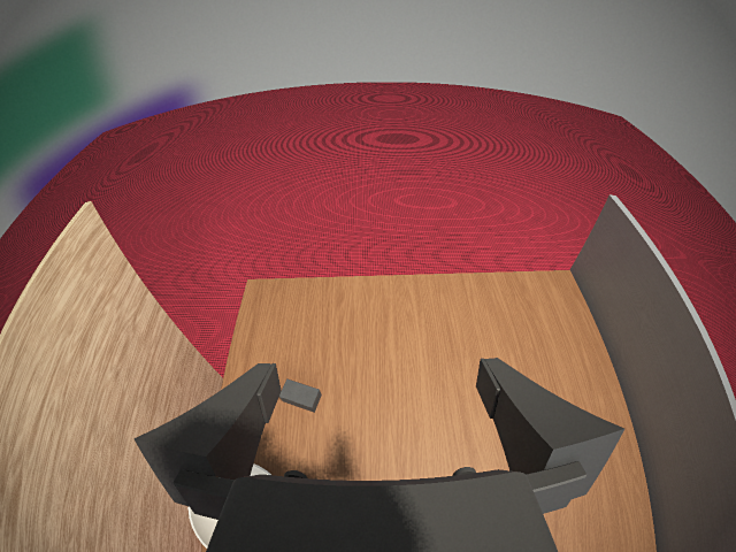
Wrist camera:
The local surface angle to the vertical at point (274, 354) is 90 deg.
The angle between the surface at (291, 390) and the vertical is 90 deg.
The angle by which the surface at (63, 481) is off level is 90 deg.
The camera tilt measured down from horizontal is 49 deg.
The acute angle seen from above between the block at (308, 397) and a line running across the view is 17 deg.
